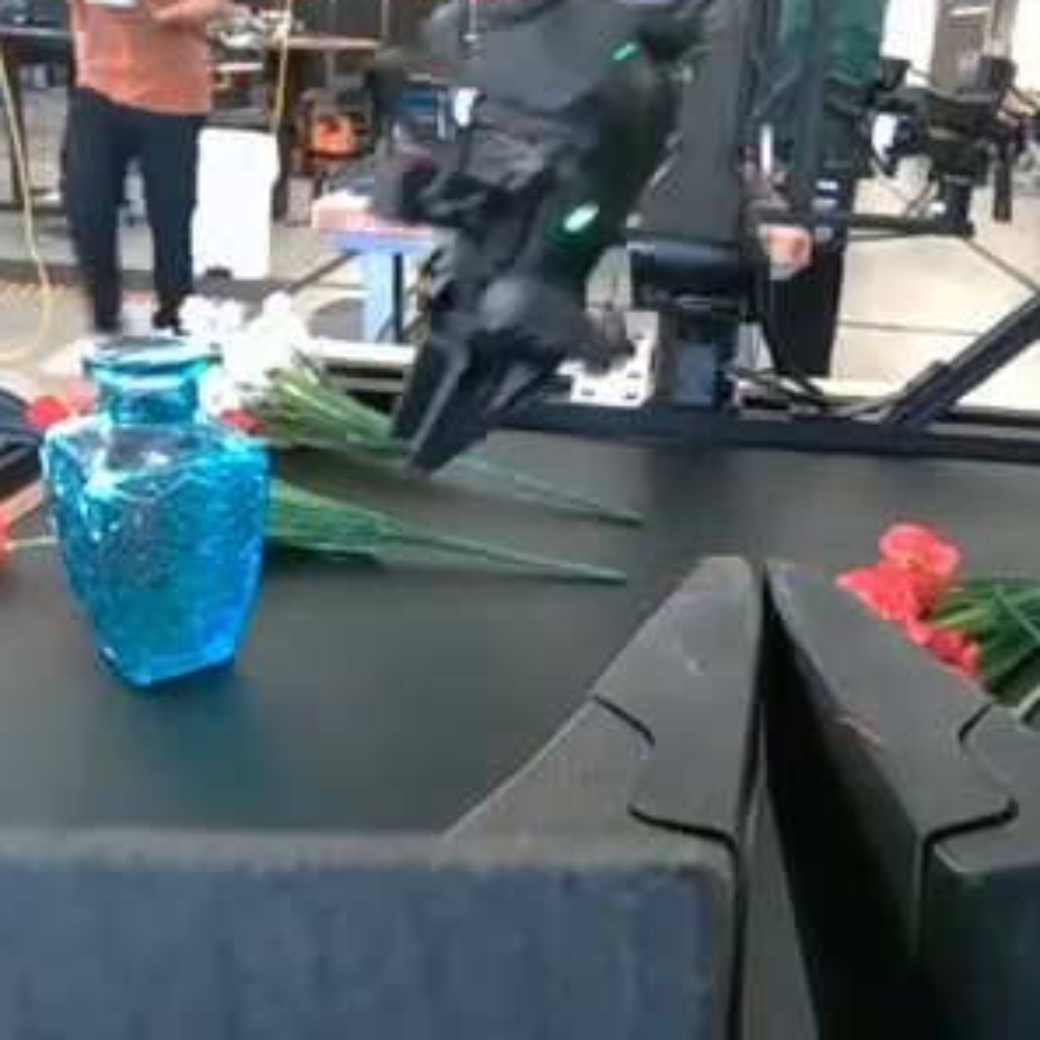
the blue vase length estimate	5.3 in
